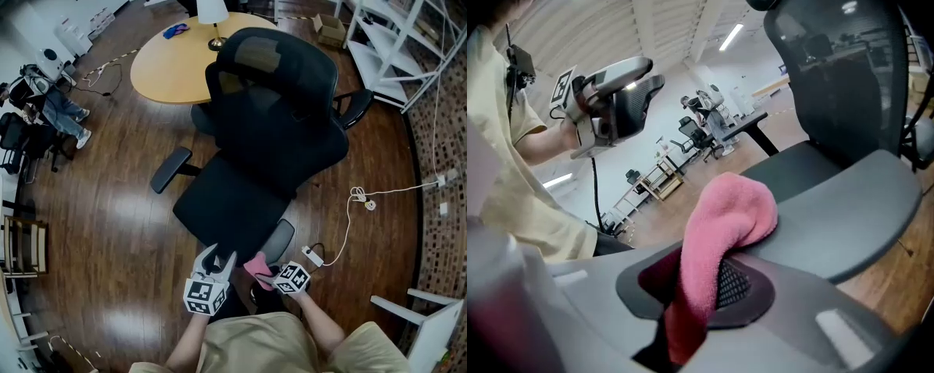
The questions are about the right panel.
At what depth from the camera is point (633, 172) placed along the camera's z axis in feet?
12.164

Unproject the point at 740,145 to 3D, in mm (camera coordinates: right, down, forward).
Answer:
(776, -786, 2136)

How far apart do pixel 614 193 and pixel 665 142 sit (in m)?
2.677

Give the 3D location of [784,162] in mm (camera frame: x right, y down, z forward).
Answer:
(348, -97, 426)

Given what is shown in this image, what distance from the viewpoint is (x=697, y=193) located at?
1.846 metres

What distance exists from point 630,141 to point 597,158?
133.6 centimetres

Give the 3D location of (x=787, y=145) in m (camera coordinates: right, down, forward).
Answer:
(1.030, -0.482, 1.185)

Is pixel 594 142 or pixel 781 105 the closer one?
pixel 594 142

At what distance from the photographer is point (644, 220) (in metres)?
2.542

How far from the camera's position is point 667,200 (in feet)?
8.433

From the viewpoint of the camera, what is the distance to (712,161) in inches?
100.80

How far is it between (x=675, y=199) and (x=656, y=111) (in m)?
2.989

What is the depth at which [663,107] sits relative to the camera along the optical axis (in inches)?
129.04

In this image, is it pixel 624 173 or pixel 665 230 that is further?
pixel 624 173

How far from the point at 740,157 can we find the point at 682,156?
2.709 metres

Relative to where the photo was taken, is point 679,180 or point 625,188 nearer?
point 679,180

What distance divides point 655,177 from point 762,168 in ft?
12.594

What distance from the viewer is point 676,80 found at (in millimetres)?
3052

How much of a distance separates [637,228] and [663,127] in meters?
3.154

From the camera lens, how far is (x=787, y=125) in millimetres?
1493

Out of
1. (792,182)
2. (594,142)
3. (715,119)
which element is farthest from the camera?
(715,119)

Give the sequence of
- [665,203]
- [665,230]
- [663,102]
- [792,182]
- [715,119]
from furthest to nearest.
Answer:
[663,102] → [665,203] → [715,119] → [665,230] → [792,182]

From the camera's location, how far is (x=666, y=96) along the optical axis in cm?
317.7
